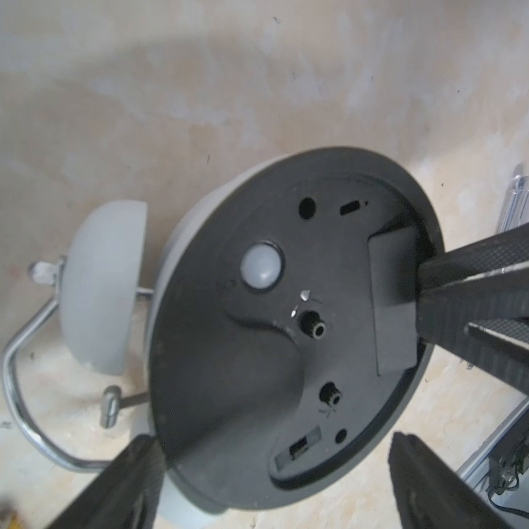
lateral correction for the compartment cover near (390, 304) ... Right.
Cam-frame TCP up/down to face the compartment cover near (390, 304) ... Up.
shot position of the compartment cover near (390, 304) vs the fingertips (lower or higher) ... Higher.
